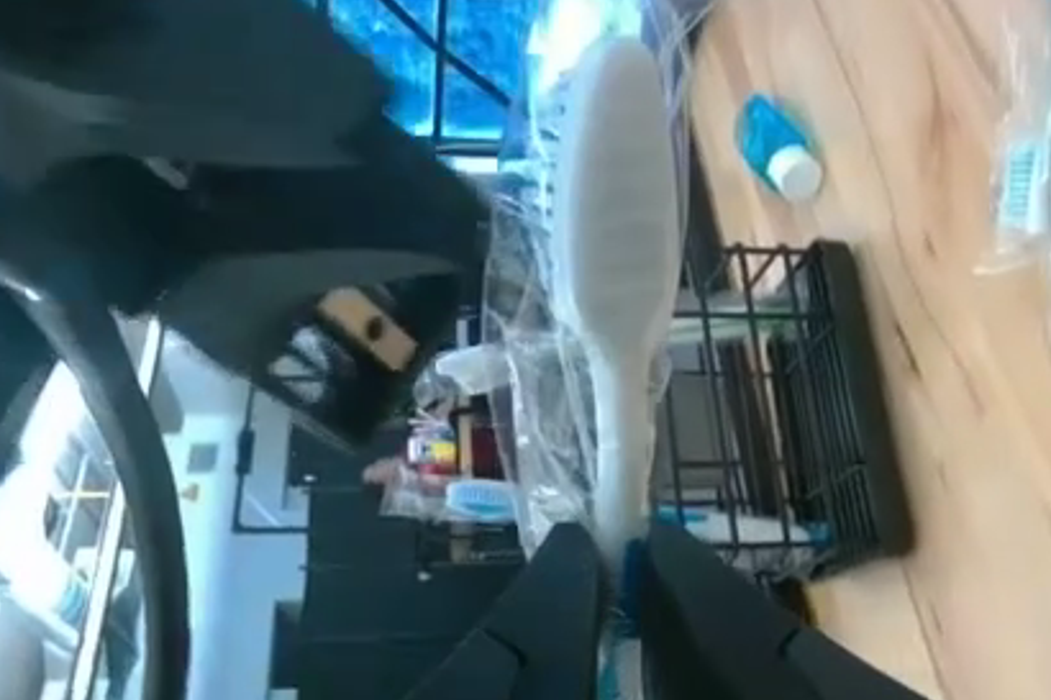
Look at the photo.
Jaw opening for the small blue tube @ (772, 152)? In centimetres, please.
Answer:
3.7 centimetres or so.
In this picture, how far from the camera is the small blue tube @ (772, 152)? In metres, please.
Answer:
Roughly 0.454 metres from the viewpoint.
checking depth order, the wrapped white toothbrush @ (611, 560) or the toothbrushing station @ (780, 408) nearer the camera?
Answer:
That's the wrapped white toothbrush.
